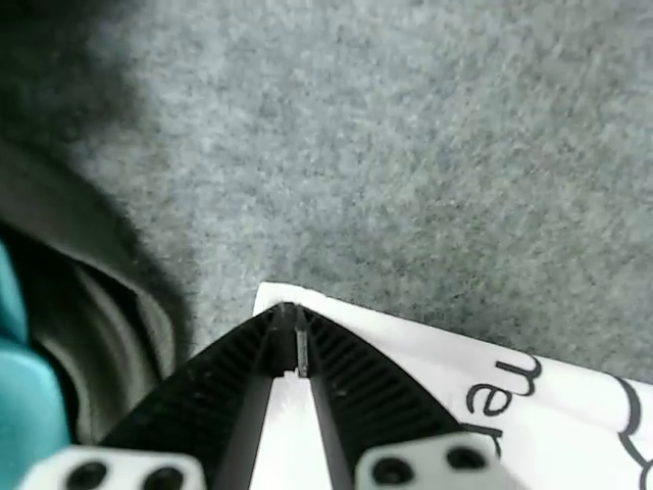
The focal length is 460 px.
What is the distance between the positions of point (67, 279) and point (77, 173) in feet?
0.084

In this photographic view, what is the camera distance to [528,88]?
0.110 metres

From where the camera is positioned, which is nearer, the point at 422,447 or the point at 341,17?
the point at 422,447

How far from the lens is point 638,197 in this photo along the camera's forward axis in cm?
11.5

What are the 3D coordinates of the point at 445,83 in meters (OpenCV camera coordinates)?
(0.031, -0.037, 0.110)

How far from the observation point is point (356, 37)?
107 mm

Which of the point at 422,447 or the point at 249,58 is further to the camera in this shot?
the point at 249,58

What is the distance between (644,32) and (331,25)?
0.072 meters

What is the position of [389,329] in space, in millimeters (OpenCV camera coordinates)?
(19, 24, 121)

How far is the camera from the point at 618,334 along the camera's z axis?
0.411 feet

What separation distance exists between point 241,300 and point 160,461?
0.053m

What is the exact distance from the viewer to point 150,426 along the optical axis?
8.4cm

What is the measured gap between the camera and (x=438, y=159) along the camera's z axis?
0.114m

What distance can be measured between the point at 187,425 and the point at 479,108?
0.307 ft

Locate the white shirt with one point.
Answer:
(571, 428)

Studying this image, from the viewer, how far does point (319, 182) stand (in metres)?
0.115

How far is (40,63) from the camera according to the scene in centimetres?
10.5
